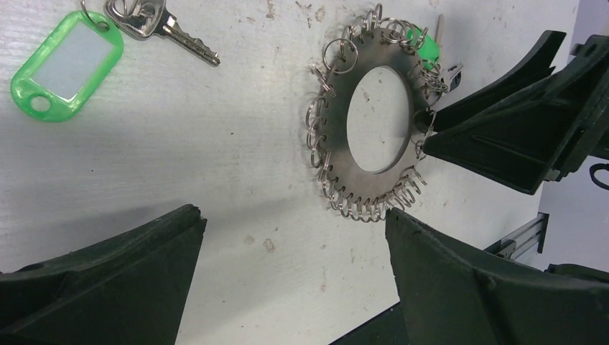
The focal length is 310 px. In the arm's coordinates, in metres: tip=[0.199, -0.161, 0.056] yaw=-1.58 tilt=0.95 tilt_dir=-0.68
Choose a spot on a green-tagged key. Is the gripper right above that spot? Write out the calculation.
Green-tagged key: at (56, 82)
Going straight down, the gripper lands at: (242, 192)
Gap right in the picture ≈ -0.082 m
Gap up in the picture ≈ 0.057 m
Picture right, in the arm's axes = (cos(yaw), sin(yaw)) = (cos(-1.58), sin(-1.58)) = (-0.009, -1.000)
Picture up, in the arm's axes = (-sin(yaw), cos(yaw)) = (1.000, -0.009)
Move = gap right · picture right + gap up · picture up = -0.082 · (-0.009, -1.000) + 0.057 · (1.000, -0.009) = (0.058, 0.081) m
New position = tip + move = (0.199, -0.161) + (0.058, 0.081) = (0.257, -0.080) m
Distance to move = √(0.058² + 0.081²) = 0.100 m
Lined up (within 0.02 m)? 0.100 ≥ 0.02, so no
